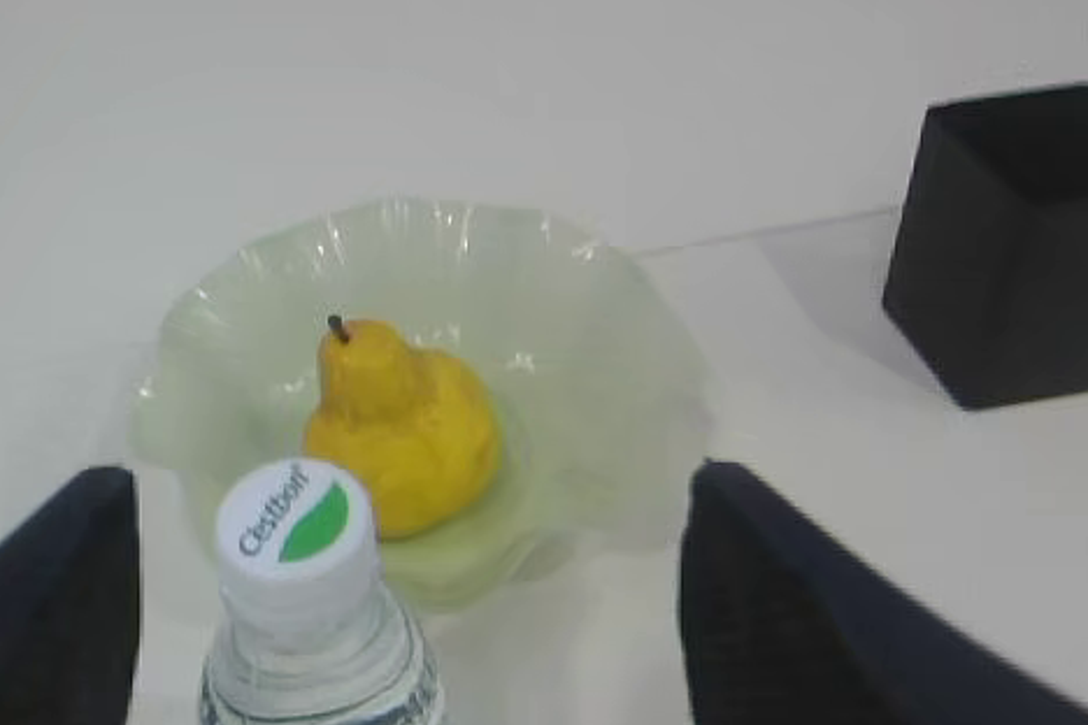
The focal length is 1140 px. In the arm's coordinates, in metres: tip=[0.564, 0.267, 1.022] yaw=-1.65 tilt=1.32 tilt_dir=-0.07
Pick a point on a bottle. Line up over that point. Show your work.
Bottle: at (321, 695)
Where the gripper would land: below the picture
Offset right in the picture ≈ -0.020 m
Offset up in the picture ≈ 0.059 m
Picture right, in the arm's axes = (cos(yaw), sin(yaw)) = (cos(-1.65), sin(-1.65)) = (-0.079, -0.997)
Picture up, in the arm's axes = (-sin(yaw), cos(yaw)) = (0.997, -0.079)
Move = offset right × picture right + offset up × picture up = -0.020 × (-0.079, -0.997) + 0.059 × (0.997, -0.079) = (0.060, 0.015) m
Target = tip + move = (0.564, 0.267) + (0.060, 0.015) = (0.624, 0.282) m
Length of the move = √(0.060² + 0.015²) = 0.062 m
Lined up before the move (within 0.02 m)? 0.062 ≥ 0.02, so no
